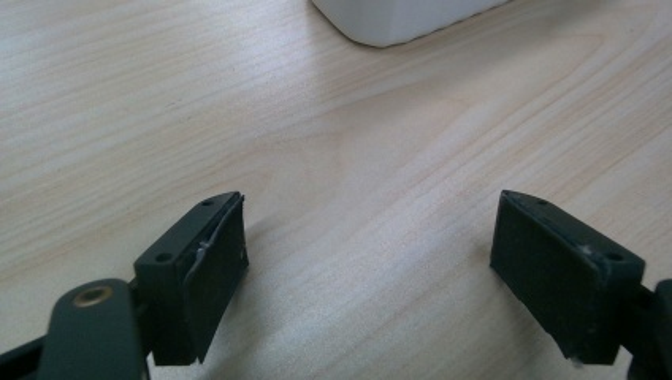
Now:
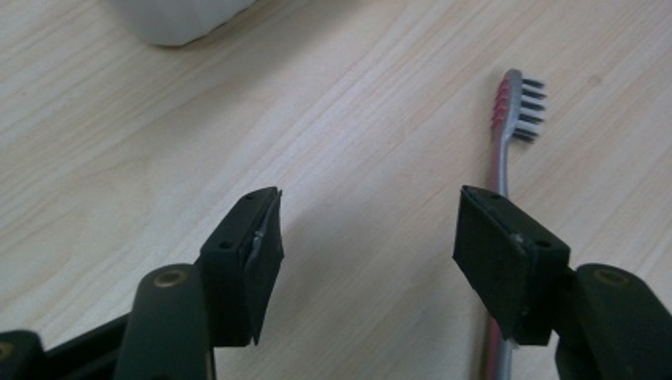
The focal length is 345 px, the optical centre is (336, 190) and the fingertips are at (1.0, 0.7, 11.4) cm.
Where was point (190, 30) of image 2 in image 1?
[401, 33]
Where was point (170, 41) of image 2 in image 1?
[377, 42]
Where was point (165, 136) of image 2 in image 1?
[360, 118]
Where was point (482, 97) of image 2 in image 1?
out of view
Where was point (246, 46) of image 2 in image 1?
[444, 56]
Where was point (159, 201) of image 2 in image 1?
[349, 176]
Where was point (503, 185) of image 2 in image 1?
out of view
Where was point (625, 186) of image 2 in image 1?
out of view
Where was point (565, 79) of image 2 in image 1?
out of view
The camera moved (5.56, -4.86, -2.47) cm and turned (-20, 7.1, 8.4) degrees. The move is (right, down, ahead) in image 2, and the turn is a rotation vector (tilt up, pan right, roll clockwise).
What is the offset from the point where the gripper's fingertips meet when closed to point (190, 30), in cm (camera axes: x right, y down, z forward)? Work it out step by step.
Same point in image 1: (401, 33)
Lens distortion: small
With the camera's turn undone = (401, 33) rotated by (20, -7.1, -8.4) degrees = (329, -152)
Shift in y = -152 - 30 = -182 px
Pixels from centre = -152 - 190 = -342 px
Depth = (focal length · move down - pixels from centre · move ahead) / shift = (345 · (-4.86) - (-342) · (-2.47)) / (-182) = (-1676.7 - 844.74) / (-182) = -2521.44 / (-182) = 13.9 cm
Right of the camera = (x - centre x) · depth / focal length = (190 - 336) · 13.9 / 345 = -5.9 cm
Down from the camera = (y - centre y) · depth / focal length = (30 - 190) · 13.9 / 345 = -6.4 cm
From the fingertips = (right, down, depth) - fingertips = (-5.9, -6.4, 13.9) - (1.0, 0.7, 11.4) = (-6.9, -7.1, 2.5) cm
Between the fingers? no
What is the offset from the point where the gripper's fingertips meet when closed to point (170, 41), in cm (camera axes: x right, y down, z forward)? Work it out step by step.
Same point in image 1: (377, 42)
Lens distortion: small
With the camera's turn undone = (377, 42) rotated by (20, -7.1, -8.4) degrees = (301, -135)
Shift in y = -135 - 41 = -176 px
Pixels from centre = -135 - 190 = -325 px
Depth = (focal length · move down - pixels from centre · move ahead) / shift = (345 · (-4.86) - (-325) · (-2.47)) / (-176) = (-1676.7 - 802.75) / (-176) = -2479.45 / (-176) = 14.1 cm
Right of the camera = (x - centre x) · depth / focal length = (170 - 336) · 14.1 / 345 = -6.8 cm
Down from the camera = (y - centre y) · depth / focal length = (41 - 190) · 14.1 / 345 = -6.1 cm
From the fingertips = (right, down, depth) - fingertips = (-6.8, -6.1, 14.1) - (1.0, 0.7, 11.4) = (-7.8, -6.8, 2.7) cm
Between the fingers? no
